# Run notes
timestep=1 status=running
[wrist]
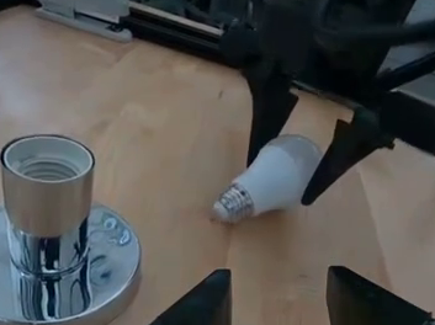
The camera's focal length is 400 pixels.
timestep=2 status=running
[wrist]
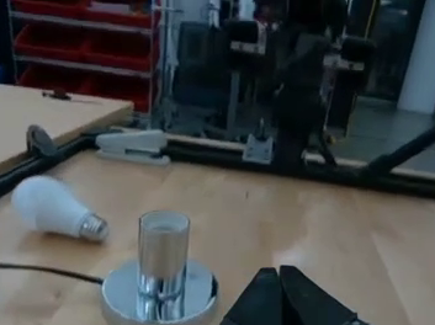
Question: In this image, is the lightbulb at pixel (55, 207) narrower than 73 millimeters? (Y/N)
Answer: Y

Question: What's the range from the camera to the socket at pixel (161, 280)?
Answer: 313 millimeters

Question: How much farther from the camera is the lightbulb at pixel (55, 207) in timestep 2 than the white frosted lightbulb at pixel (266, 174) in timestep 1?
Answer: 117 millimeters

